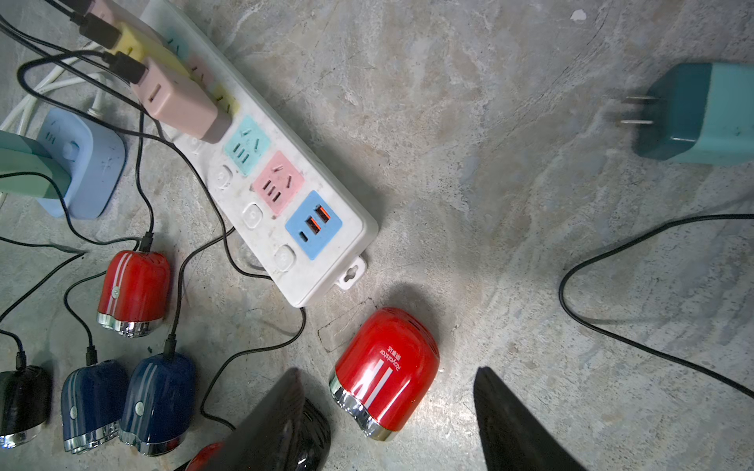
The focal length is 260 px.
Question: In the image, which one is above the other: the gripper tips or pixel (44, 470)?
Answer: The gripper tips

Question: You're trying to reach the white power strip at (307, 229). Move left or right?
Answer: Left

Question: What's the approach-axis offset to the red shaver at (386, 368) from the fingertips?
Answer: 4.8 centimetres

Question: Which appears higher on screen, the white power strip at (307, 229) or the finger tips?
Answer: The white power strip at (307, 229)

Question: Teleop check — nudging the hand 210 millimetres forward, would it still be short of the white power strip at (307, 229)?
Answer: No

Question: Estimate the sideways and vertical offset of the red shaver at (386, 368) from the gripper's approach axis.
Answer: 0.1 centimetres right, then 5.5 centimetres down

